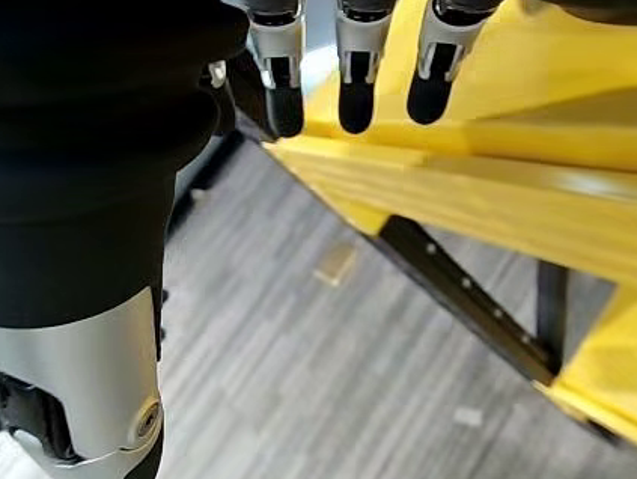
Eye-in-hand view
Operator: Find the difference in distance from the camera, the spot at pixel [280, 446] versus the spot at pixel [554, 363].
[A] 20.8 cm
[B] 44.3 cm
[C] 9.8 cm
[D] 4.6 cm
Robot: B
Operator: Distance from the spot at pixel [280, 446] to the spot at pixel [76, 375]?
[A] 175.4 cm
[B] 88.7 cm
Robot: B
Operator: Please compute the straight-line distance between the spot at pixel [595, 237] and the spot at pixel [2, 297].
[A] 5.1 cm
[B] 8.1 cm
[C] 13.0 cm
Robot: C
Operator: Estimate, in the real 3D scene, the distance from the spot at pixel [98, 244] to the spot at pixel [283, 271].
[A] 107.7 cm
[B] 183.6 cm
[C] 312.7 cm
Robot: A
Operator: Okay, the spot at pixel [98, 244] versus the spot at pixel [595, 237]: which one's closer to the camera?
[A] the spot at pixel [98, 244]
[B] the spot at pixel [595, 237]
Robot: A
